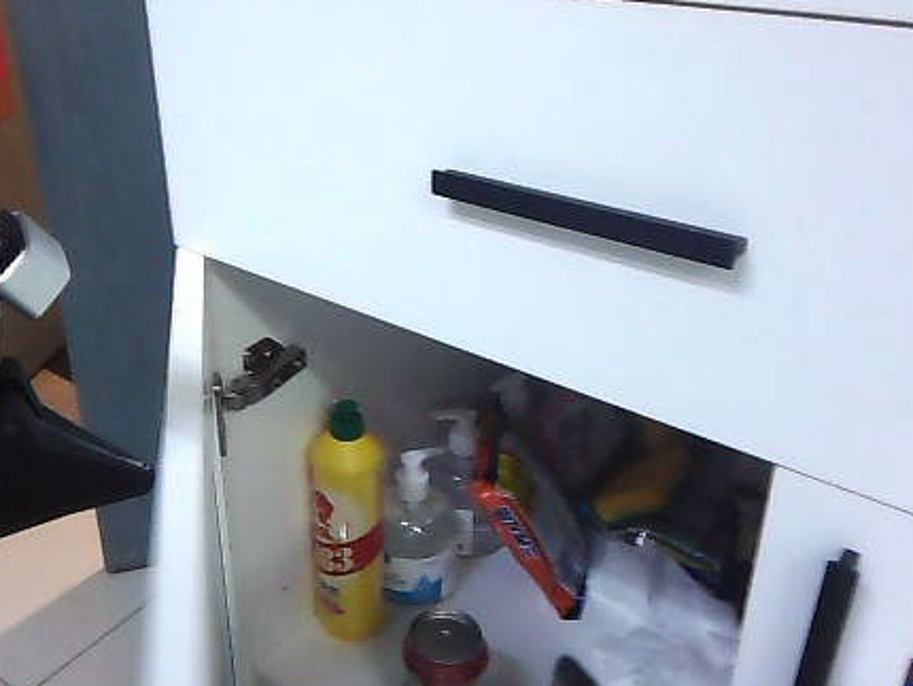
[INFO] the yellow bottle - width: 2.3 in
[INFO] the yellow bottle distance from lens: 31.7 in
